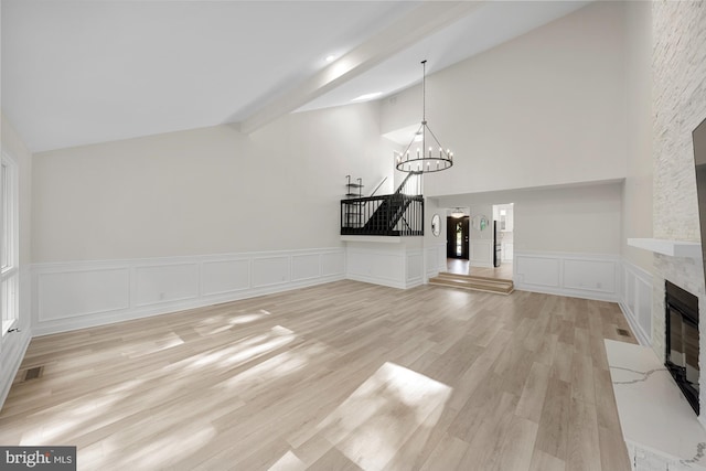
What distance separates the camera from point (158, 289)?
185 inches

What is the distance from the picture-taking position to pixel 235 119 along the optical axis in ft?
17.3

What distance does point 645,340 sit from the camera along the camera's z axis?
336 cm

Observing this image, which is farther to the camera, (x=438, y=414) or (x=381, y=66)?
(x=381, y=66)

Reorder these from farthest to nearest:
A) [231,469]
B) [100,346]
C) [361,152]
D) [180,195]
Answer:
[361,152] → [180,195] → [100,346] → [231,469]

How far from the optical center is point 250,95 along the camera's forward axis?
160 inches

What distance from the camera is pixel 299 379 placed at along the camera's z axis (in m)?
2.68

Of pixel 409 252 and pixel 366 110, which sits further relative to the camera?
pixel 366 110

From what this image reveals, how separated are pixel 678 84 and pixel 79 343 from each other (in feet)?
21.8

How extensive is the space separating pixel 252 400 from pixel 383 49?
13.3 feet

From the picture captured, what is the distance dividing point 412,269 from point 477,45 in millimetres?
5387

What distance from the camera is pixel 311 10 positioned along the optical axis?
246 cm

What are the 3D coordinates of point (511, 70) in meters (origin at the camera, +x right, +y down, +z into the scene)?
(3.52, -3.68, 6.09)

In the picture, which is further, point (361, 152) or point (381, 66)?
point (361, 152)

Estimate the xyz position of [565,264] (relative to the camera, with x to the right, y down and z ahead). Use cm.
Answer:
(475, 64, 612)

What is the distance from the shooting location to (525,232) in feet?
21.9

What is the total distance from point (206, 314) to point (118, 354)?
1.49 m

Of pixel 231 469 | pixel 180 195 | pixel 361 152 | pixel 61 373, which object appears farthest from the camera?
pixel 361 152

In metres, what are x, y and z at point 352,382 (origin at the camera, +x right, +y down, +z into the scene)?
(-0.01, 1.41, 2.63)

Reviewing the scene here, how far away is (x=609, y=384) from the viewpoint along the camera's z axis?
102 inches

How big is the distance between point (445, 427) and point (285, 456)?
44.9 inches

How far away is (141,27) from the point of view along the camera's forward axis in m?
1.78

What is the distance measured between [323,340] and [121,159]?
13.8 ft
